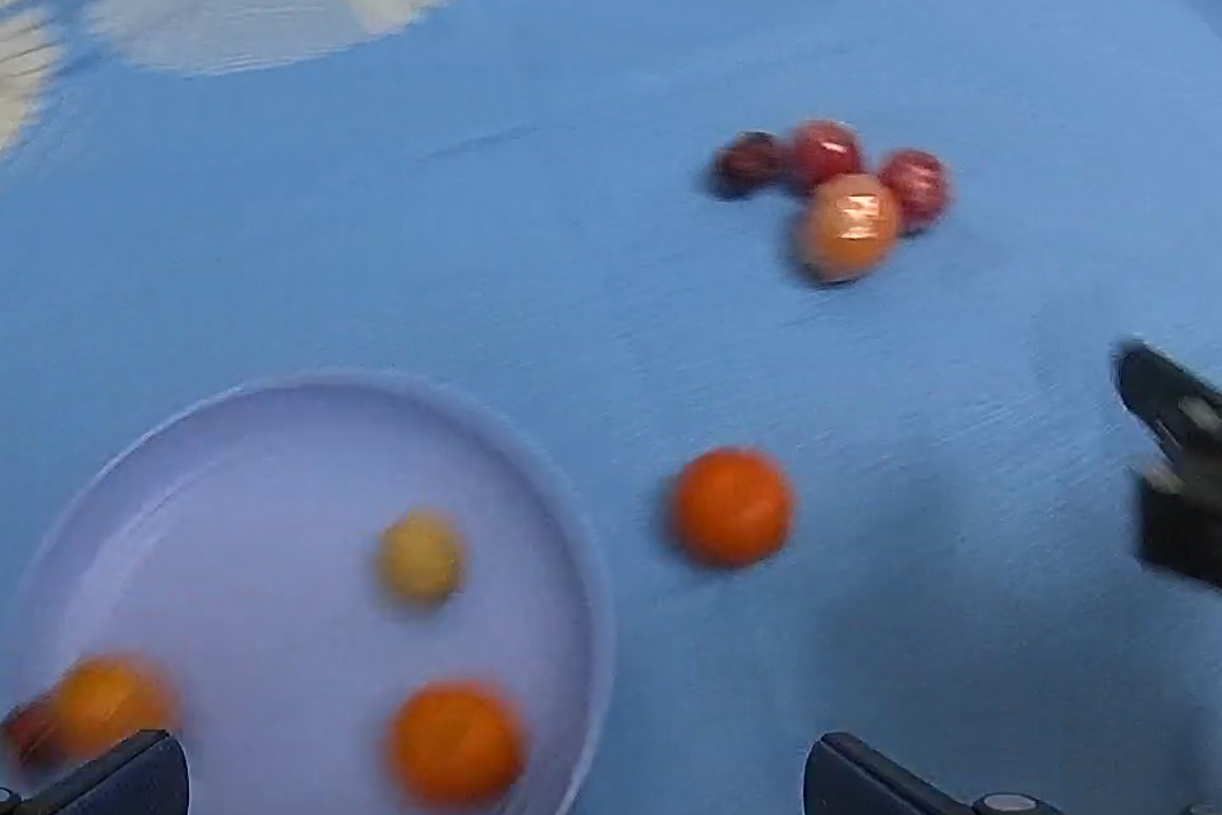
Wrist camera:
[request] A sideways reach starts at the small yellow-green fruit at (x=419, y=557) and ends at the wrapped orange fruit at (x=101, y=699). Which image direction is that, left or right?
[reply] left
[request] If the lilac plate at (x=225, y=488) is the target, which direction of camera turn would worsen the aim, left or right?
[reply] right
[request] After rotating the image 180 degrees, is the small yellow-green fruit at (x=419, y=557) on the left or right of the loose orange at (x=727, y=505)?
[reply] right
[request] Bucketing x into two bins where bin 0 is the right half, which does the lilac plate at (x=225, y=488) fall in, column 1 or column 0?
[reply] column 1
